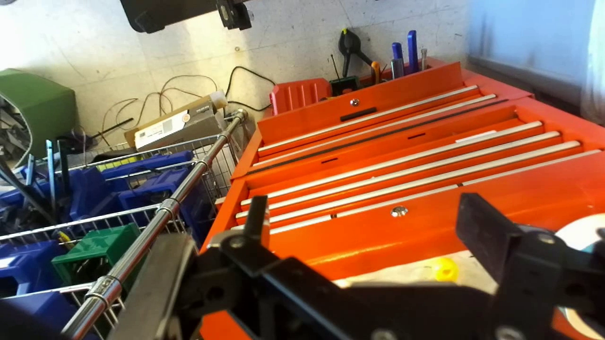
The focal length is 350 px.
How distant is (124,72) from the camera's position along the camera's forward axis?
1354 millimetres

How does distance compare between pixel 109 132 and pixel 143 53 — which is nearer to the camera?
pixel 143 53

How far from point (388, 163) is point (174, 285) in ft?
1.853

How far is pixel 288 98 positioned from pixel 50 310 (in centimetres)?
84.9

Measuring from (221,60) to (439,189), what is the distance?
107.5 cm

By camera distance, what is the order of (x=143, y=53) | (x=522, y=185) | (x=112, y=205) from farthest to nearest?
(x=143, y=53) > (x=112, y=205) > (x=522, y=185)

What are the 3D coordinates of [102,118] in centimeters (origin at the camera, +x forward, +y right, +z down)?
(142.4, -82.4, -21.8)

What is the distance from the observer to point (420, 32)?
1.273 m

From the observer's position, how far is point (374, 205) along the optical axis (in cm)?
50.7

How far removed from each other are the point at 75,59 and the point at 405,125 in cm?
129.3

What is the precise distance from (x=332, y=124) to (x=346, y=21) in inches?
21.01

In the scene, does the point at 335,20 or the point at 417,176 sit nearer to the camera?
the point at 417,176

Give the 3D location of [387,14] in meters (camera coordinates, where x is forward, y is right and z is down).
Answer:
(1.251, 0.302, -0.567)

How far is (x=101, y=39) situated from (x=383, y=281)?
4.559 ft

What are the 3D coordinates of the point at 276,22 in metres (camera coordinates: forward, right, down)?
(1.273, -0.100, -0.547)

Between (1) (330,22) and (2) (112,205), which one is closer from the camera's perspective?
(2) (112,205)

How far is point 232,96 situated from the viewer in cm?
138.2

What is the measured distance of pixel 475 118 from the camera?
2.235 ft

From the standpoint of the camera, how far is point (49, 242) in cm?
67.4

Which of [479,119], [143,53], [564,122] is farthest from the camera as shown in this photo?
[143,53]

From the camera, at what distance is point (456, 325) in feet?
0.270

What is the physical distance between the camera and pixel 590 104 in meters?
0.679

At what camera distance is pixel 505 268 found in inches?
3.72
